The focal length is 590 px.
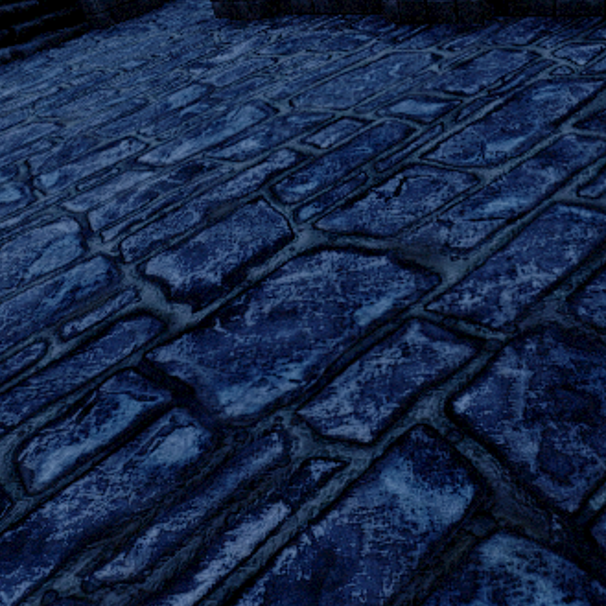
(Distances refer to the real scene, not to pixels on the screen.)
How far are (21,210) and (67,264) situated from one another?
3.14ft

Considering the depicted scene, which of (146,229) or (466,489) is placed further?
(146,229)

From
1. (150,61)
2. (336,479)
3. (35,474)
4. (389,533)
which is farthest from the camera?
(150,61)

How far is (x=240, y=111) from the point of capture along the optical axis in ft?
13.2

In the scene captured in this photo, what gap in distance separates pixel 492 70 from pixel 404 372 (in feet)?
8.24

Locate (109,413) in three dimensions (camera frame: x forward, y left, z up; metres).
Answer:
(1.89, 0.60, -0.35)

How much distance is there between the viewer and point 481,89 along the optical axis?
328 centimetres

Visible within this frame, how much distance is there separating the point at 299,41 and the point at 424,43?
1.36m

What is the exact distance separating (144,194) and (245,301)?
4.54 ft

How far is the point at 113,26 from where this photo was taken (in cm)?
839

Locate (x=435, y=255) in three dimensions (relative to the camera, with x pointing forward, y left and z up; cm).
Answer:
(212, -49, 17)

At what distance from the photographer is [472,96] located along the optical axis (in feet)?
10.6

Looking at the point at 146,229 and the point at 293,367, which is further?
the point at 146,229

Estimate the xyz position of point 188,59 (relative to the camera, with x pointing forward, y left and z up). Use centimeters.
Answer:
(565, 104, 223)

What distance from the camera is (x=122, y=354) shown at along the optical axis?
6.98 feet

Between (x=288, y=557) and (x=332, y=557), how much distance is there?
104mm

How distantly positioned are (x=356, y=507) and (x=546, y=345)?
0.72 m

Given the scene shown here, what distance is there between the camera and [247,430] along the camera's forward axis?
1.67m

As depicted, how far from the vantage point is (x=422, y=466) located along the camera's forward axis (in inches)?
55.7

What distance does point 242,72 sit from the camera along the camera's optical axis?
190 inches

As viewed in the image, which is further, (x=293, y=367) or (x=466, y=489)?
(x=293, y=367)

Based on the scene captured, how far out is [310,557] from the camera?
130 cm

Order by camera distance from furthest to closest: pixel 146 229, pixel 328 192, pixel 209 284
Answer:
pixel 146 229
pixel 328 192
pixel 209 284
